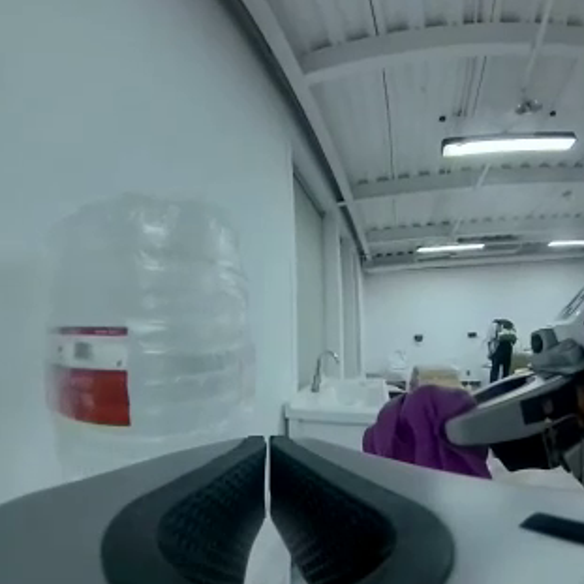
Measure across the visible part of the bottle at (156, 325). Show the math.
Real size ≈ 26.1 cm
Edge pixels: (47, 344), (246, 311)
Size in the image = √((246 - 47)² + (344 - 311)²) = 202 px
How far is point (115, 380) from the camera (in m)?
0.27
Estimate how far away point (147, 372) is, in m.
0.28
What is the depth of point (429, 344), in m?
5.06
